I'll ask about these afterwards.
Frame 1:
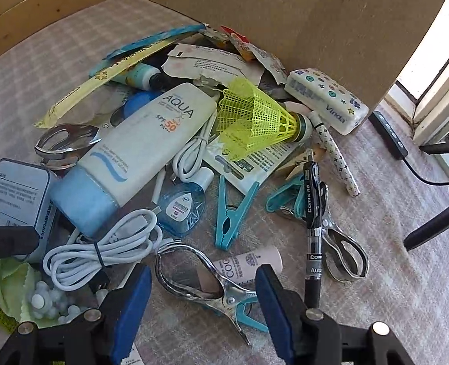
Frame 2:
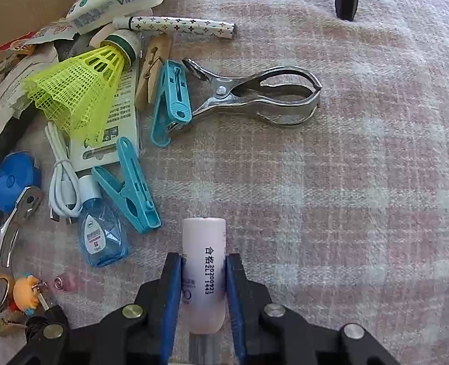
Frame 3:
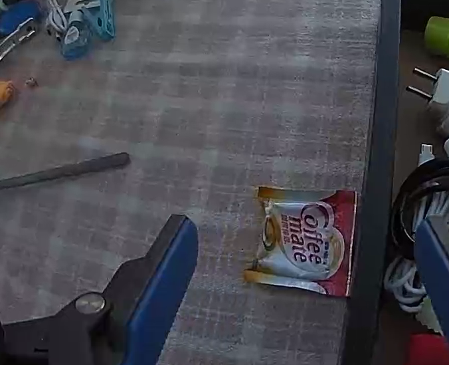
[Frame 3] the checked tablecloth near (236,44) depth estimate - 299 millimetres
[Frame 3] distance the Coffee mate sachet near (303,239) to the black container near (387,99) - 92 millimetres
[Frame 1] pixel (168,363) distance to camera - 124 millimetres
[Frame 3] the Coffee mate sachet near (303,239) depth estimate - 234 millimetres
